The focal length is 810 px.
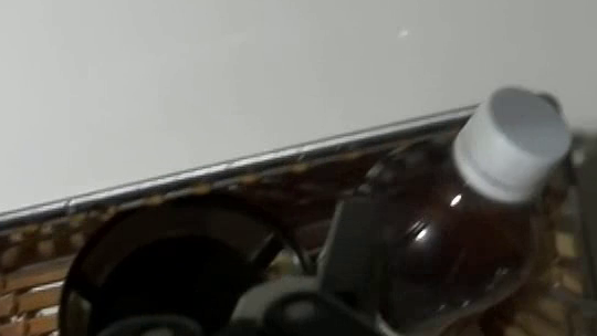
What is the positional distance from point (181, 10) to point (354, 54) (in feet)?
0.256

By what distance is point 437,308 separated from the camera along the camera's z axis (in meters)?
0.253

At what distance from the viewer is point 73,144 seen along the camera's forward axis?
15.77 inches

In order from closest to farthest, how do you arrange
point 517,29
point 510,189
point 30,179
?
point 510,189 → point 517,29 → point 30,179

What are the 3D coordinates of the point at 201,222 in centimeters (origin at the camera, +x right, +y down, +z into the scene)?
(-3.8, 2.2, 34.1)

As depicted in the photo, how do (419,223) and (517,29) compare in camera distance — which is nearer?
(419,223)

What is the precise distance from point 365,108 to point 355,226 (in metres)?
0.231

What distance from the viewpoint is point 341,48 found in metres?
0.364

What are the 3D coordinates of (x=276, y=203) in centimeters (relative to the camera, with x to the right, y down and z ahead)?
(-0.8, 1.5, 34.9)

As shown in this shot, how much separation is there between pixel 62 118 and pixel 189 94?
6.0 cm

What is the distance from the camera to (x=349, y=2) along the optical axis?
1.169 feet

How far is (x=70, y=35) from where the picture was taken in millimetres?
383

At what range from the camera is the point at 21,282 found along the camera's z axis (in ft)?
1.357

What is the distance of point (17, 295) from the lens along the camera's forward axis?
0.418 meters

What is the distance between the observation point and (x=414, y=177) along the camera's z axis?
0.248 m

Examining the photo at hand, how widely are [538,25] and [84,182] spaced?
0.734ft

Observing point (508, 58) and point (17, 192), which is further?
point (17, 192)
